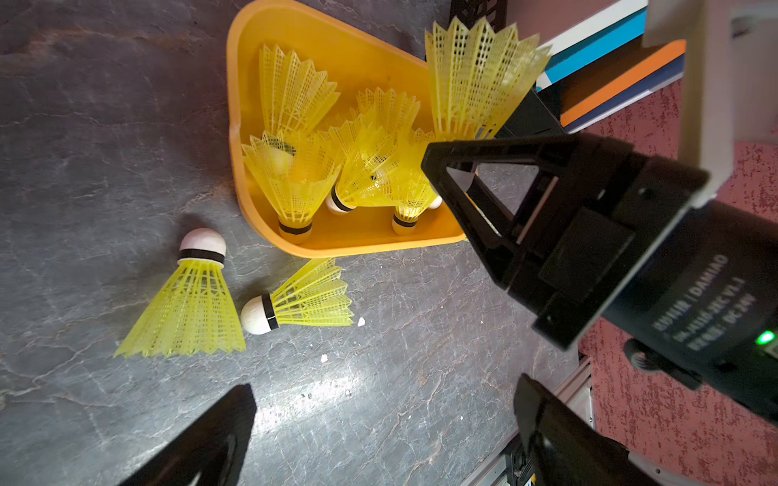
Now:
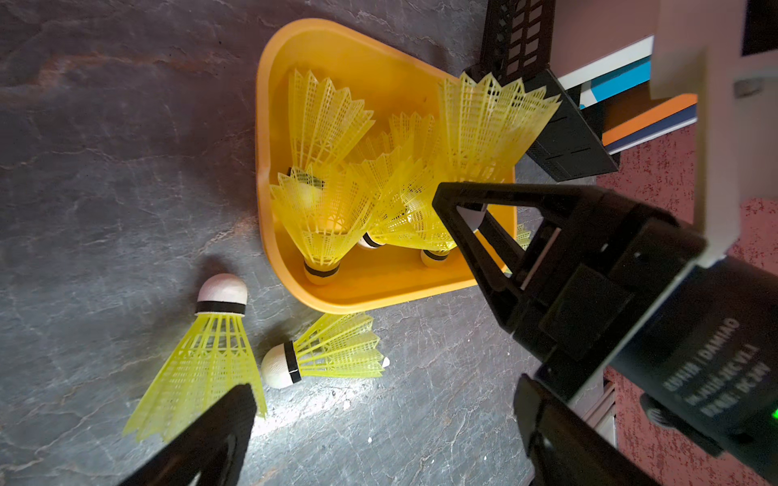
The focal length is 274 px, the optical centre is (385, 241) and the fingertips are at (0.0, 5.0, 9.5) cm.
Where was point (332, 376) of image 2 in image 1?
[307, 325]
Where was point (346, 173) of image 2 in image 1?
[314, 139]
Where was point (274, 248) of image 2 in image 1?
[249, 203]
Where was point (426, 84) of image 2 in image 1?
[390, 63]
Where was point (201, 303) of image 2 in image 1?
[183, 251]
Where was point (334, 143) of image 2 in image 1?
[301, 112]
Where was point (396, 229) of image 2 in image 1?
[365, 193]
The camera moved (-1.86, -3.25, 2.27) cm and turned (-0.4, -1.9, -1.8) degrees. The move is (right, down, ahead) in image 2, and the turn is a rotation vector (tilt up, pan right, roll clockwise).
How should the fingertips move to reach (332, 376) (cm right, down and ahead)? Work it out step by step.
In image 1: (307, 325)
Lens distortion: small
Without the rotation = (307, 325) rotated by (0.4, 1.9, 1.8) degrees = (314, 320)
Parallax in y = 320 - 376 = -56 px
Pixels from centre = 320 - 241 = 79 px
Depth = (focal length · move down - pixels from centre · move ahead) / parallax = (274 · (-3.25) - 79 · 2.27) / (-56) = (-890.5 - 179.33) / (-56) = -1069.83 / (-56) = 19.1 cm
Right of the camera ≈ -3.7 cm
Down from the camera ≈ 8.9 cm
From the fingertips = (right, down, depth) - fingertips = (-3.7, 8.9, 19.1) - (0.0, 5.0, 9.5) = (-3.7, 3.9, 9.6) cm
Between the fingers? no
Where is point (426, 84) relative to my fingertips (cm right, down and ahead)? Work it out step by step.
In image 1: (390, 63)
Lens distortion: small, but non-square pixels can throw off triangulation
Depth by eye ≈ 22.2 cm
Right of the camera ≈ 3.3 cm
Down from the camera ≈ -11.9 cm
From the fingertips = (right, down, depth) - fingertips = (3.3, -11.9, 22.2) - (0.0, 5.0, 9.5) = (3.3, -16.9, 12.7) cm
Between the fingers? no
